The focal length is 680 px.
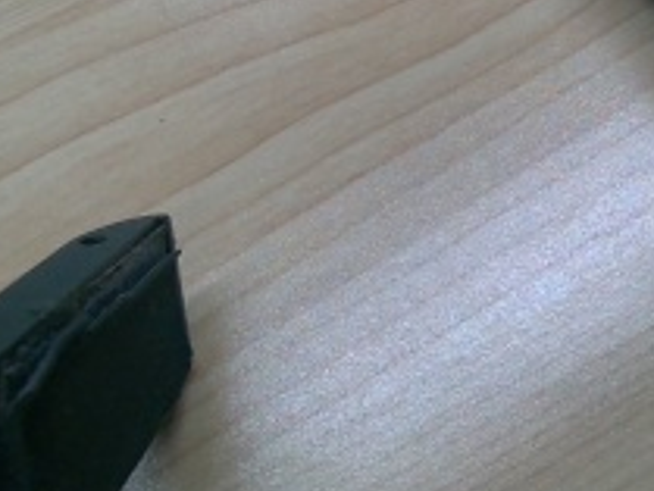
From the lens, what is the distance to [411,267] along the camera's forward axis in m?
0.106

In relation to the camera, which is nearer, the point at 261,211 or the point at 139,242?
the point at 139,242

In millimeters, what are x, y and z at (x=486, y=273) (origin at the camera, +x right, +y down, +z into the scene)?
(25, 4, 104)

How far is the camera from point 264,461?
9.8cm

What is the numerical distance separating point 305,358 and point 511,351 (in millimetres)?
31

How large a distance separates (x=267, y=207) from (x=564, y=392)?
5.5 centimetres

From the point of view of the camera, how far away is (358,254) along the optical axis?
0.357ft

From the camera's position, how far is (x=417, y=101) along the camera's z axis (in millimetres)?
119

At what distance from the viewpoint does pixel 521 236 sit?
10.6 cm

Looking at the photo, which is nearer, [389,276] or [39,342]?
[39,342]

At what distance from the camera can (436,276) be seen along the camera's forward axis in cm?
10.5

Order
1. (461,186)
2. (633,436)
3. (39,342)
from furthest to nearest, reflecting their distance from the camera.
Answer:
(461,186), (633,436), (39,342)

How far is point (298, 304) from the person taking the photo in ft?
0.350

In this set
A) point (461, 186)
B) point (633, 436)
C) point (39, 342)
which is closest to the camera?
point (39, 342)

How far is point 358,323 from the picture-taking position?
104 mm

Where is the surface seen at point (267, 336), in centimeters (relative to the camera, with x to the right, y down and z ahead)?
(-0.8, 1.4, 10.5)

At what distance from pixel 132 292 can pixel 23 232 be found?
4.6 centimetres

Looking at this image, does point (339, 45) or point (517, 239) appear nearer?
point (517, 239)

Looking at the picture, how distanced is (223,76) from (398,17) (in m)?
0.034

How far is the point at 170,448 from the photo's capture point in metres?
0.101

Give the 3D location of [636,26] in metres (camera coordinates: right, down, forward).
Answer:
(0.058, -0.041, 0.120)
